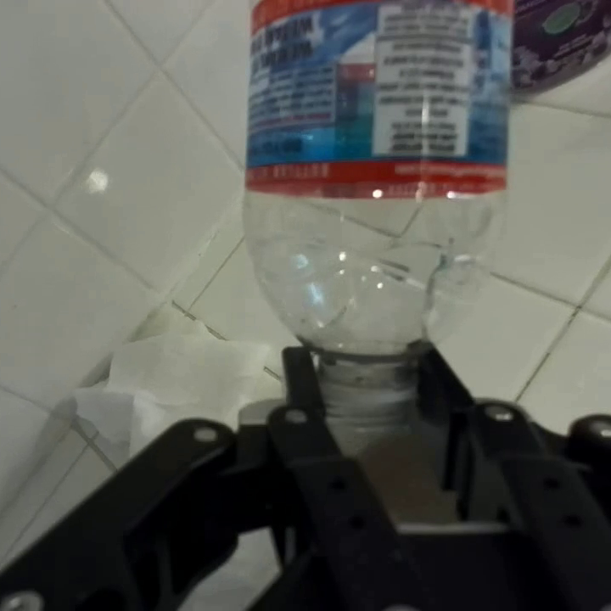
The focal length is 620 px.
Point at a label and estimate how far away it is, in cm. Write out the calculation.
Pixel: (378, 81)
Endpoints: (249, 99), (507, 99)
Apparent size = 507 − 249 = 258 px
True size ≈ 5.8 cm
Distance from the camera = focal length × true size ÷ apparent size = 620 × 5.8 ÷ 258 = 13.9 cm
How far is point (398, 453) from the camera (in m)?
0.153
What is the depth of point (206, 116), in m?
0.410
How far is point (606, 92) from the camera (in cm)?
34.4
